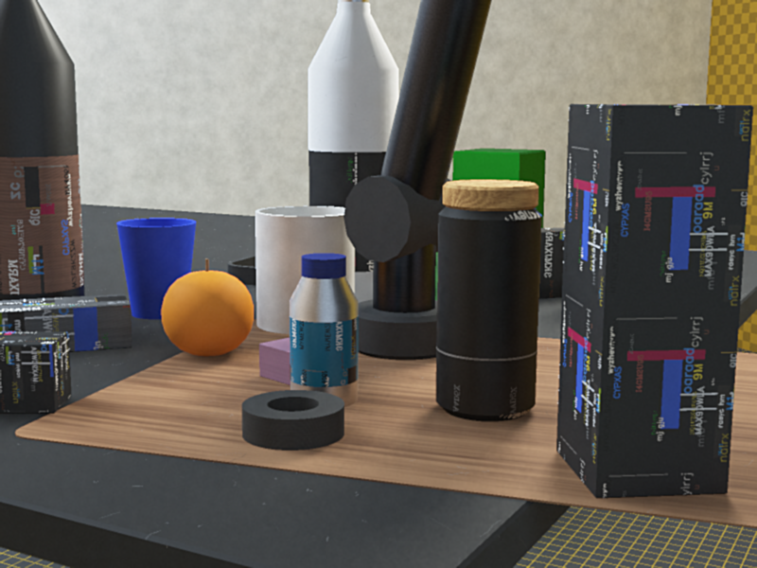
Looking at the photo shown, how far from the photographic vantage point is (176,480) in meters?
0.565

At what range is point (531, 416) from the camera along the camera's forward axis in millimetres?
681

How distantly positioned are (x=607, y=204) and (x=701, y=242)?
53mm

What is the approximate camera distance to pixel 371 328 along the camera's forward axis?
82.5cm

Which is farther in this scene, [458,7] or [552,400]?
[458,7]

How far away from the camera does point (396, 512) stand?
52.3 centimetres

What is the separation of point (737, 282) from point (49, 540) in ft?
1.216

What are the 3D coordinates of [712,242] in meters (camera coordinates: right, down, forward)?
(0.167, -0.021, 0.522)

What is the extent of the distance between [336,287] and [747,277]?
711 millimetres

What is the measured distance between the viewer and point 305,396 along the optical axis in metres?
0.655

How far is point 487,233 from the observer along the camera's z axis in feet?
2.103

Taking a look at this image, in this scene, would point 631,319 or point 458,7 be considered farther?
point 458,7

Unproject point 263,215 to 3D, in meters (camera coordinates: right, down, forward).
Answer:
(-0.100, -0.060, 0.911)

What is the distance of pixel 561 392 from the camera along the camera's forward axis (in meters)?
0.598

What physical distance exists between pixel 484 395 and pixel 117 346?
1.138ft

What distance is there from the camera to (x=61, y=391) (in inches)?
27.33
